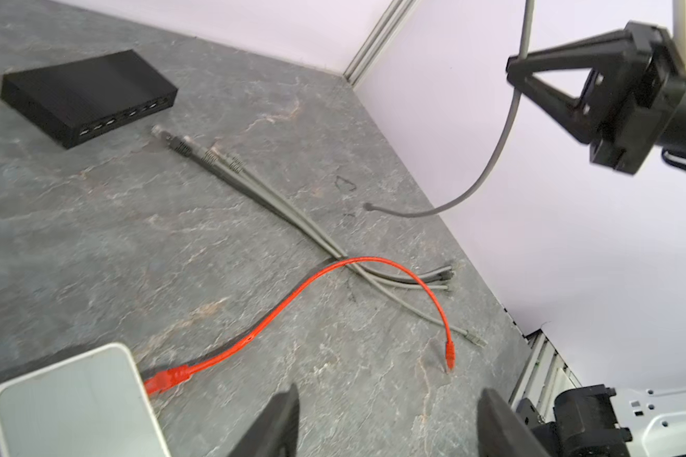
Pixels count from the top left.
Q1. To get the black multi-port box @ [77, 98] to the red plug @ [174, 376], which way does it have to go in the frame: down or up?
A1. down

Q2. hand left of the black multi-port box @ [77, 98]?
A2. no

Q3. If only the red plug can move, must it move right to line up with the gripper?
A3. yes

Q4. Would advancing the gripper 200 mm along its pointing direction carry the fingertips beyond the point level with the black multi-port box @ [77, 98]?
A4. no

